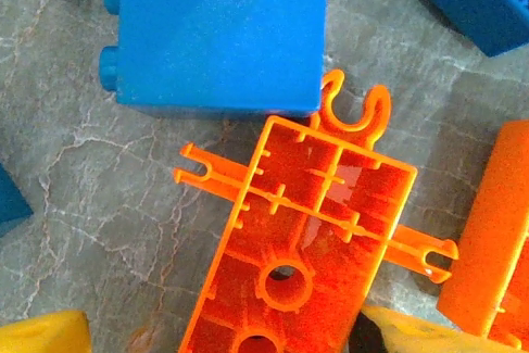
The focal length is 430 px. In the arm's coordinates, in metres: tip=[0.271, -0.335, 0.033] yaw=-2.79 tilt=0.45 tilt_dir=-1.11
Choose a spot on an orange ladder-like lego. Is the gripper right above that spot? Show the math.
Orange ladder-like lego: at (289, 280)
Spot straight below the gripper: (213, 330)
Offset right in the image: about 0.017 m
Offset up in the image: about 0.011 m
Image right, in the arm's axes = (cos(yaw), sin(yaw)) = (cos(-2.79), sin(-2.79)) = (-0.939, -0.344)
Image up, in the arm's axes = (-sin(yaw), cos(yaw)) = (0.344, -0.939)
Move = offset right * image right + offset up * image up = 0.017 * (-0.939, -0.344) + 0.011 * (0.344, -0.939) = (-0.012, -0.016) m
Goal = tip + move = (0.271, -0.335) + (-0.012, -0.016) = (0.259, -0.351) m
Distance to move = sqrt((-0.012)^2 + (-0.016)^2) = 0.02000 m
Lined up (within 0.02 m)? 0.02000 >= 0.02, so no
